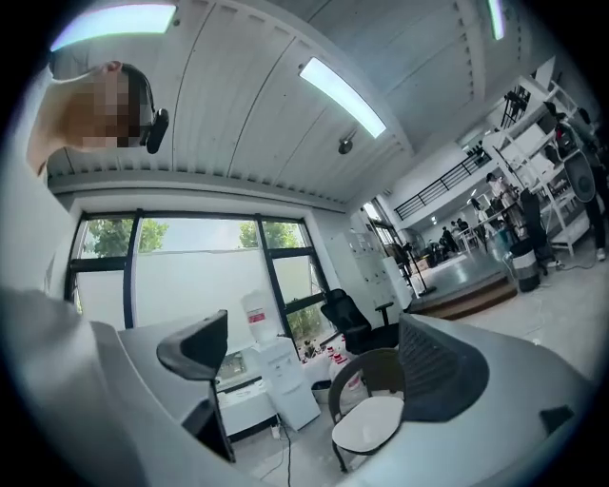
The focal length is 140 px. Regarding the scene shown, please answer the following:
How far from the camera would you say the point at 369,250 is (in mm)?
2309

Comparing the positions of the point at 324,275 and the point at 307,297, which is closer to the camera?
the point at 307,297

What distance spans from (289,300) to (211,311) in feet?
3.518

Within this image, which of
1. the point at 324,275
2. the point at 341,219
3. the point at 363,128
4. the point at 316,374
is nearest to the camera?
the point at 316,374

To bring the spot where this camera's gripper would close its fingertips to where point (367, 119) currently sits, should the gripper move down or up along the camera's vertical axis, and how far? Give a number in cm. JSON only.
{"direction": "up", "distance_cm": 137.0}

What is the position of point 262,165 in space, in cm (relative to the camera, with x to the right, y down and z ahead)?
(-62.0, -105.5, 176.8)

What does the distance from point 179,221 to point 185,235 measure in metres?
0.233

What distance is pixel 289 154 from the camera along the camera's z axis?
5.710 feet

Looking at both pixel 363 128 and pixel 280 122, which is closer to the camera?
pixel 280 122

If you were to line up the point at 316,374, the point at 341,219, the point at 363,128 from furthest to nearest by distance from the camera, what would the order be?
the point at 341,219 > the point at 363,128 > the point at 316,374

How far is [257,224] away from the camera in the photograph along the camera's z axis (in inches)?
83.96

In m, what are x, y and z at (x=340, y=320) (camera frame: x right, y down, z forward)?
(0.378, 0.894, 1.515)

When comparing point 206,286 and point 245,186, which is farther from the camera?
point 245,186

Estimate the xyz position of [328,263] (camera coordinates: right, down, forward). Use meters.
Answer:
(0.351, 0.348, 2.326)

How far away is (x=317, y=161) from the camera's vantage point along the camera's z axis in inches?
78.16

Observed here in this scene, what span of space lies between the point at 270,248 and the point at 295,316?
1.065 m

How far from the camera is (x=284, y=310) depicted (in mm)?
1739

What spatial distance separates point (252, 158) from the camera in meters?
1.611

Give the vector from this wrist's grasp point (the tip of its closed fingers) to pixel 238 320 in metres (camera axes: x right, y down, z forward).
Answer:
(-0.794, 0.842, 1.337)

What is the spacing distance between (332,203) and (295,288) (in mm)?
2001

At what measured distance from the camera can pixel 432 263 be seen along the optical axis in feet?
16.215

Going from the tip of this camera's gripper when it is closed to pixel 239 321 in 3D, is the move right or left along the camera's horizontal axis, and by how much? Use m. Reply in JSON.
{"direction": "left", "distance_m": 0.783}

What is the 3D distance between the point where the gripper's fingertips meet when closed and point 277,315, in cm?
183.7

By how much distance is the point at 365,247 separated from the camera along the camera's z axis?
228.0cm

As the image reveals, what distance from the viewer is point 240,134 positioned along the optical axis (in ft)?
4.159

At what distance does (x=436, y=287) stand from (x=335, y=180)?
9.915 ft

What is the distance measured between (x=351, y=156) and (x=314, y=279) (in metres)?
2.178
